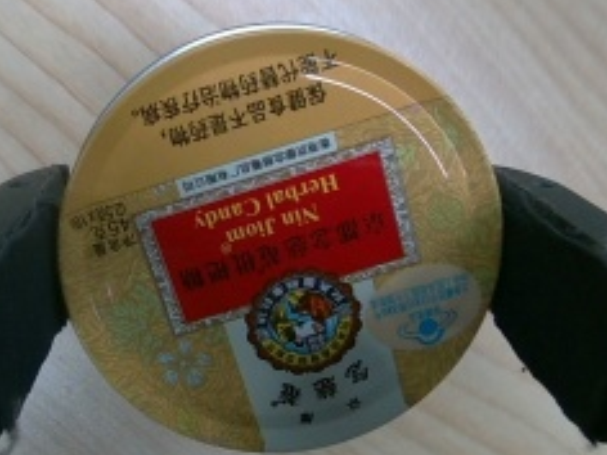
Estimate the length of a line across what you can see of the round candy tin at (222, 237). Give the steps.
True span ≈ 6.0 cm
Endpoints: (60, 237), (500, 237)
Span in pixels = 500 - 60 = 440 px
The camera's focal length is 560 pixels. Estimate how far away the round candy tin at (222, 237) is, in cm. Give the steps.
Depth = focal length × true span / span in pixels = 560 × 6.0 / 440 = 7.6 cm
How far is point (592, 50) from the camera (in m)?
0.132
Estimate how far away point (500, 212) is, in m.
0.077
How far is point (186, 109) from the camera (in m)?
0.071
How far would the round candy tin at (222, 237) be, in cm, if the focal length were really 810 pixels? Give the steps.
Depth = focal length × true span / span in pixels = 810 × 6.0 / 440 = 11.0 cm
